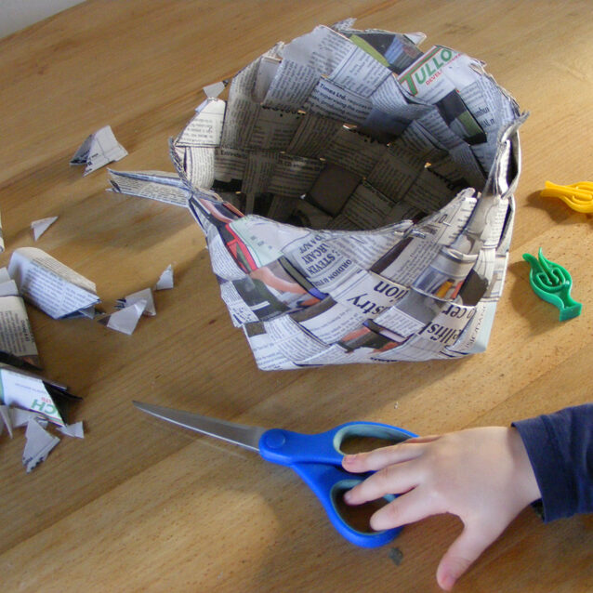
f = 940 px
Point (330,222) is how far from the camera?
Approximately 28.6 in.

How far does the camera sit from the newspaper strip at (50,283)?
I'd estimate 27.6 in.

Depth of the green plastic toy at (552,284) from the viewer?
It's 25.9 in away.

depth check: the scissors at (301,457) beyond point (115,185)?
Nope.

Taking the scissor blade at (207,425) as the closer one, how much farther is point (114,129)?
That's about 7.1 in.

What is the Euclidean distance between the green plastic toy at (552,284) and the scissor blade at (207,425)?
They're about 10.2 in apart.

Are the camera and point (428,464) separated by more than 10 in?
Yep.

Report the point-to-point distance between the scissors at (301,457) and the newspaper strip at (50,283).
Close to 9.5 in.

